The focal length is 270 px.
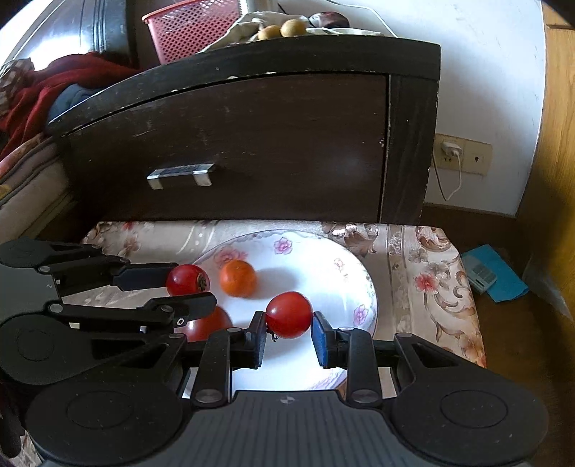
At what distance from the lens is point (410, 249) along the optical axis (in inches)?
10.46

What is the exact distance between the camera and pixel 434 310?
0.211 meters

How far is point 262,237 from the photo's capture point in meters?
0.272

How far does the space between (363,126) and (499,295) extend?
1.956 feet

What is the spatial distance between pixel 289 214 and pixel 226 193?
0.078 meters

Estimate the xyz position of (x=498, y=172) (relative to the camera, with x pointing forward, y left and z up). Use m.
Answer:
(0.533, -0.568, 0.218)

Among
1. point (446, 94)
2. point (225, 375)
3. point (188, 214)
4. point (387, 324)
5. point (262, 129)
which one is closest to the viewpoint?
point (225, 375)

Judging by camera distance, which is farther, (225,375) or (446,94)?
(446,94)

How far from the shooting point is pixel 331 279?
9.33 inches

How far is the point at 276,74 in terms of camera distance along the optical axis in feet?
0.668

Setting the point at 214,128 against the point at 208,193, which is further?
the point at 208,193

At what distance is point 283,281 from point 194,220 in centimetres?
16.3

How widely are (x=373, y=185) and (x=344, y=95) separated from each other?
9.8 centimetres

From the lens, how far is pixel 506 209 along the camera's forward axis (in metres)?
0.586

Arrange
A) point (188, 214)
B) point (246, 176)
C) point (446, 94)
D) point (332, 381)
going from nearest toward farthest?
point (332, 381)
point (246, 176)
point (188, 214)
point (446, 94)

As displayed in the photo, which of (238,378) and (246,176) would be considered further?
(246,176)

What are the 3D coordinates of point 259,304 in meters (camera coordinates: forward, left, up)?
(0.243, 0.028, -0.047)

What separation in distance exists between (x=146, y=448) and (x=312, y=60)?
10.16 inches

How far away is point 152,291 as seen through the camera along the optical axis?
0.279 metres

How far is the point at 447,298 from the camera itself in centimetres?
21.8

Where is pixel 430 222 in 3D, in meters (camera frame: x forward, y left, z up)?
(0.666, -0.396, 0.087)

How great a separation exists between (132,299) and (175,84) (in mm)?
247

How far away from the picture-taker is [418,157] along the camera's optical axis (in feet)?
0.732
